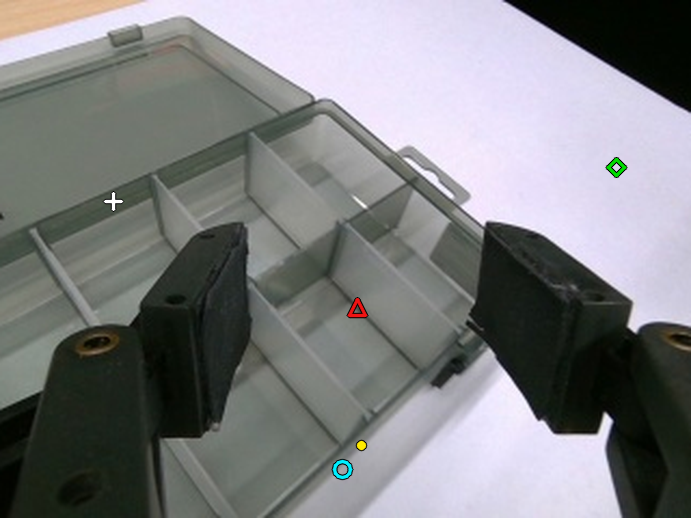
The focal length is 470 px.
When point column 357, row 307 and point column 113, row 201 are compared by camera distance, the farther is point column 357, row 307.
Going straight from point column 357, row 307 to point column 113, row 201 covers 11 centimetres.
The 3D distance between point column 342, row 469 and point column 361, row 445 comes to 1 centimetre.
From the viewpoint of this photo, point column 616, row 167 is 32 centimetres away.
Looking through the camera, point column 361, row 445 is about 18 centimetres away.
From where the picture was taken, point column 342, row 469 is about 18 centimetres away.
